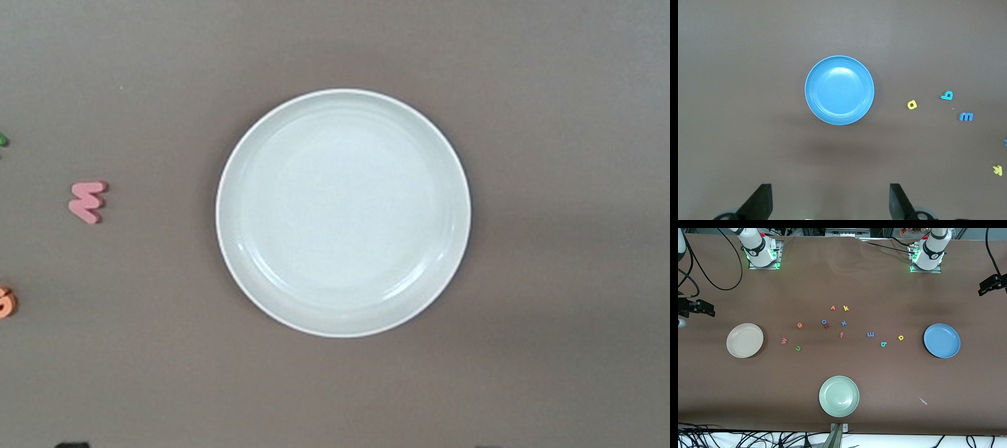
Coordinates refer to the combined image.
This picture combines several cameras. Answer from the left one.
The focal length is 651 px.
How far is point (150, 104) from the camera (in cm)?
50.9
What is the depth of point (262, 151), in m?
0.51
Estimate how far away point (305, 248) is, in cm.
53.1
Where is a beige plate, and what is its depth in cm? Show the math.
Location: (345, 211)
Edge pixels: (215, 213), (471, 213)
Apparent size = 471 - 215 = 256 px
True size ≈ 20.0 cm
Depth = focal length * true size / apparent size = 651 * 20.0 / 256 = 50.9 cm
